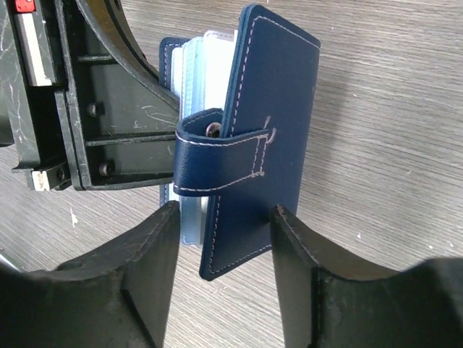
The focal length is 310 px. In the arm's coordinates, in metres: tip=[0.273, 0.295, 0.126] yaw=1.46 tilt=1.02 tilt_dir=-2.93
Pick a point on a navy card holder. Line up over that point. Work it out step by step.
Navy card holder: at (239, 162)
Where the gripper would land: (224, 210)
Error right in the picture ≈ 0.014 m
Error up in the picture ≈ 0.021 m
Picture right, in the arm's axes = (cos(yaw), sin(yaw)) = (cos(1.46), sin(1.46)) = (0.111, 0.994)
Picture up, in the arm's axes = (-sin(yaw), cos(yaw)) = (-0.994, 0.111)
Move = error right · picture right + error up · picture up = 0.014 · (0.111, 0.994) + 0.021 · (-0.994, 0.111) = (-0.019, 0.016) m
New position = tip + move = (0.273, 0.295) + (-0.019, 0.016) = (0.254, 0.311) m
Length of the move = √((-0.019)² + 0.016²) = 0.025 m
Lined up before the move (within 0.02 m)? 0.025 ≥ 0.02, so no
